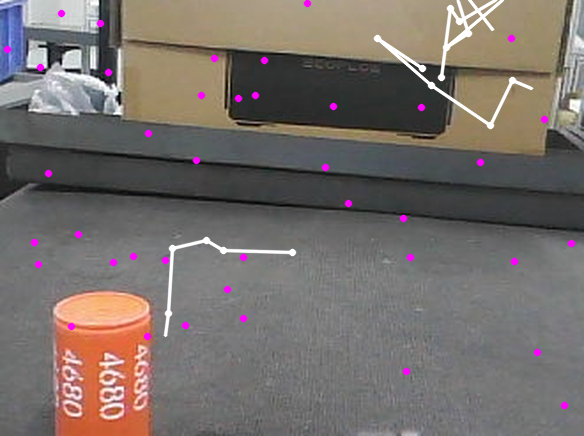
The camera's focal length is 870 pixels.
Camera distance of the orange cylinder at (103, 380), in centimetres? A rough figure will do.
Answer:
41
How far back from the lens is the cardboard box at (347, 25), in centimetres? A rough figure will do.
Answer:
91
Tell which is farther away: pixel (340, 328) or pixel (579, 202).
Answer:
pixel (579, 202)
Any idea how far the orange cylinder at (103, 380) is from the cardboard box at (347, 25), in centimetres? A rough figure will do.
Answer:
59
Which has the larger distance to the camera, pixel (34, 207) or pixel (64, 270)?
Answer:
pixel (34, 207)
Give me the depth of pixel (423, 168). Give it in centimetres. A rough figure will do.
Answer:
92
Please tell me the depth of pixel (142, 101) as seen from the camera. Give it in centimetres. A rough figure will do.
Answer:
94
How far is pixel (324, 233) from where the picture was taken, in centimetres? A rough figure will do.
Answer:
84
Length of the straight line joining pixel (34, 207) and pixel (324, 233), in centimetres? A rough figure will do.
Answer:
29
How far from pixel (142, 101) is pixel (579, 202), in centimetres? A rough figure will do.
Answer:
47
